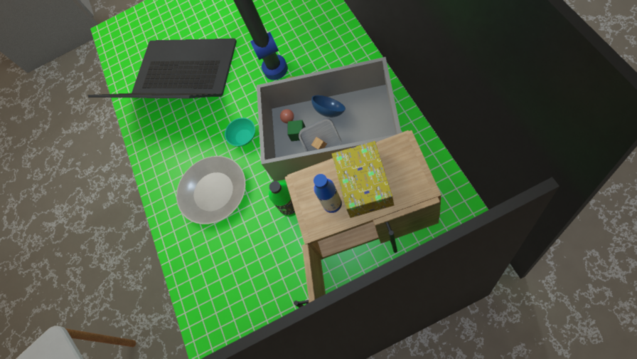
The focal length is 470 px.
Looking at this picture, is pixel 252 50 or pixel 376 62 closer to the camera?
pixel 376 62

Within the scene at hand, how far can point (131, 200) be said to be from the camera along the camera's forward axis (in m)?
2.256

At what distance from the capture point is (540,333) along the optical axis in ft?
5.493

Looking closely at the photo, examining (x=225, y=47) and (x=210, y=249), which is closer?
(x=210, y=249)

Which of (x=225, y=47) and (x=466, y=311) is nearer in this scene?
(x=225, y=47)

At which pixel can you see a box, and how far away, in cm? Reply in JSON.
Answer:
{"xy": [362, 179], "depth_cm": 108.7}

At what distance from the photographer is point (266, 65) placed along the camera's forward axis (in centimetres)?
149.4

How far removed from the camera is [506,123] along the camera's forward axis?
1.219 m

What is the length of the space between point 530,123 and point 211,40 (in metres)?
1.078

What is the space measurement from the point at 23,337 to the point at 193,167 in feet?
4.404

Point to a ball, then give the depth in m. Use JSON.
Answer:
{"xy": [286, 116], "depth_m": 1.416}

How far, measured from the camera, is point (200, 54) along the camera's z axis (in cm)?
162.8

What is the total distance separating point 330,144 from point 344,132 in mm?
65

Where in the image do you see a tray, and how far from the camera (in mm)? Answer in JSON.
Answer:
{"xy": [321, 132], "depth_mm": 1359}

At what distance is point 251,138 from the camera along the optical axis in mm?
1418

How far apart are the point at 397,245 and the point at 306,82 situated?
535 mm

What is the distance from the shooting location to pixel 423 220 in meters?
1.174

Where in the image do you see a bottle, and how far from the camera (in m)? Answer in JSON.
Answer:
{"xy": [281, 198], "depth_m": 1.228}

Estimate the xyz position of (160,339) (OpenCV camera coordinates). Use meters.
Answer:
(-0.652, 0.658, 1.954)

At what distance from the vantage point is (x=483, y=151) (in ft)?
4.848

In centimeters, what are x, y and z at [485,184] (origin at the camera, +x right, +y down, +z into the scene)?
(56.8, 1.8, 161.5)
